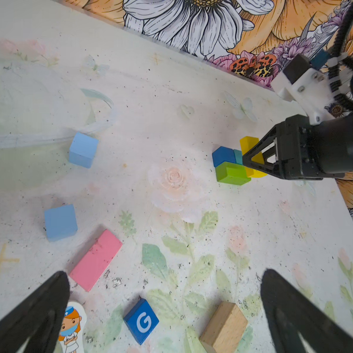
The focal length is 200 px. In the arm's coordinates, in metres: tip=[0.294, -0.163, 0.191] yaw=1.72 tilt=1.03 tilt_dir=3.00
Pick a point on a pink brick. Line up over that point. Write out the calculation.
Pink brick: at (95, 259)
Spot straight below the gripper: (99, 285)
Error right in the image ~ -0.010 m
Error up in the image ~ 0.025 m
Image right, in the arm's axes = (cos(yaw), sin(yaw)) = (cos(1.72), sin(1.72)) = (-0.149, 0.989)
Image up, in the arm's axes = (-sin(yaw), cos(yaw)) = (-0.989, -0.149)
Move = error right * image right + error up * image up = -0.010 * (-0.149, 0.989) + 0.025 * (-0.989, -0.149) = (-0.023, -0.014) m
Goal = tip + move = (0.294, -0.163) + (-0.023, -0.014) = (0.271, -0.177) m
Distance to move = sqrt((-0.023)**2 + (-0.014)**2) = 0.027 m
Lined up to begin with (within 0.02 m)? 0.027 >= 0.02, so no
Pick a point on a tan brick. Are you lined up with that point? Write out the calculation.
Tan brick: at (224, 326)
Spot straight below the gripper: (99, 285)
Error right in the image ~ 0.157 m
Error up in the image ~ -0.045 m
Image right, in the arm's axes = (cos(yaw), sin(yaw)) = (cos(1.72), sin(1.72)) = (-0.149, 0.989)
Image up, in the arm's axes = (-sin(yaw), cos(yaw)) = (-0.989, -0.149)
Move = error right * image right + error up * image up = 0.157 * (-0.149, 0.989) + (-0.045) * (-0.989, -0.149) = (0.021, 0.162) m
Goal = tip + move = (0.294, -0.163) + (0.021, 0.162) = (0.315, -0.001) m
Distance to move = sqrt(0.021**2 + 0.162**2) = 0.163 m
Lined up (within 0.02 m)? 0.163 >= 0.02, so no
